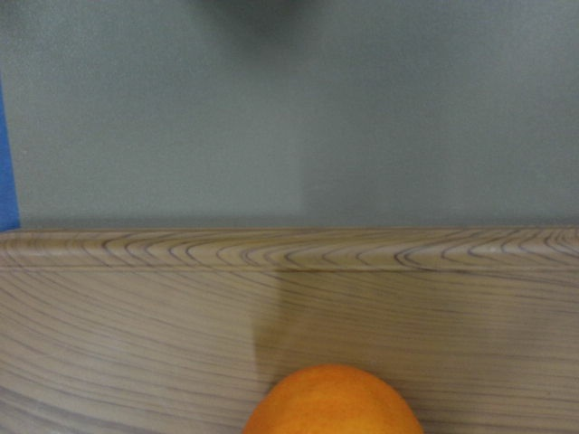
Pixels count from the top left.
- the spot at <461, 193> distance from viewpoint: 6.7 in.
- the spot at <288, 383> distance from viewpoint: 6.0 in.
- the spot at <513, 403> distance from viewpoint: 6.4 in.
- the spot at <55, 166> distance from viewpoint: 7.0 in.
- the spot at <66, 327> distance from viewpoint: 6.7 in.
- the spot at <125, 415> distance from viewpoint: 6.7 in.
